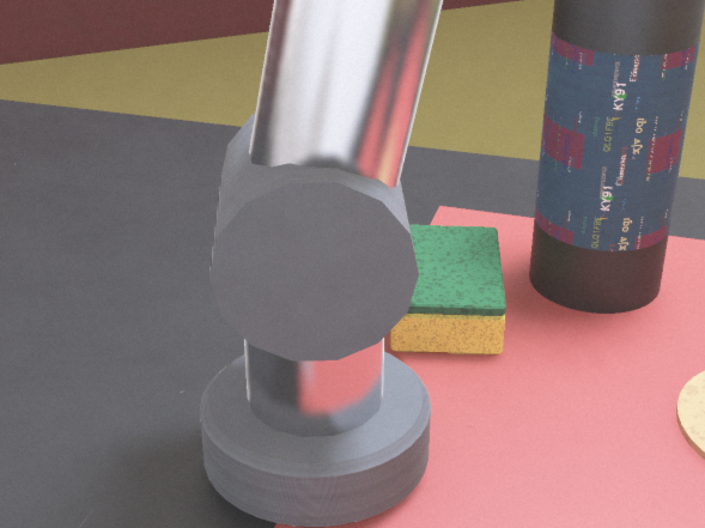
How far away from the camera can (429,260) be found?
630 millimetres

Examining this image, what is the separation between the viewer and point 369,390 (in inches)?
19.24

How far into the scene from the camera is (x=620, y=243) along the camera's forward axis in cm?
61.8

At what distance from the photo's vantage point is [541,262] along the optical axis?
25.58 inches

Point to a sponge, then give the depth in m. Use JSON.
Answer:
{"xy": [454, 292], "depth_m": 0.599}

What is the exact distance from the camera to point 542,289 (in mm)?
654

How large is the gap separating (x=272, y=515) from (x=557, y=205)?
0.807 ft

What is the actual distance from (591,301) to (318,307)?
246mm

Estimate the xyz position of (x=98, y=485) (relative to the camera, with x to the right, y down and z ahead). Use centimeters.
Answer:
(-11.4, 10.0, 51.2)

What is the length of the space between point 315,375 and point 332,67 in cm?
13.2

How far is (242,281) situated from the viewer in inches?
17.01

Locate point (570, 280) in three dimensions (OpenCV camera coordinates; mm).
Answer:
(122, 9, 636)

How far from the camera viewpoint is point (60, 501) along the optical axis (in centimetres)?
50.2

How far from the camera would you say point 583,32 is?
57.3 cm
